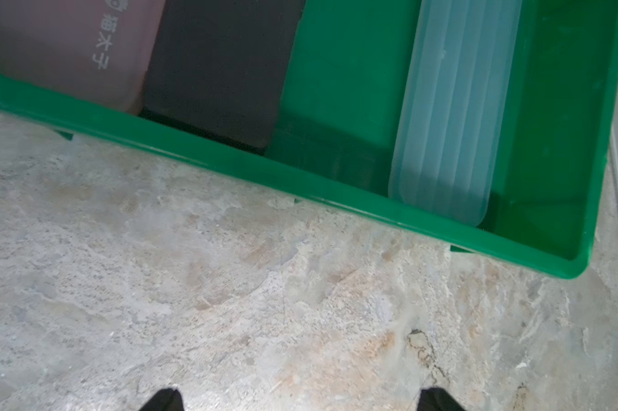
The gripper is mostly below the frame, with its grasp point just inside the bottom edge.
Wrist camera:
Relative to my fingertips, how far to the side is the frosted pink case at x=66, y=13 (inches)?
Best guess: 4.4 in left.
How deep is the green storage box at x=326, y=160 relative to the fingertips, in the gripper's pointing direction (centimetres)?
14.0 cm.
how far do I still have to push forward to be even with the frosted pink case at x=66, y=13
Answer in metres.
0.110 m along the approach axis.
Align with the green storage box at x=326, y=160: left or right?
It's right for the green storage box at x=326, y=160.
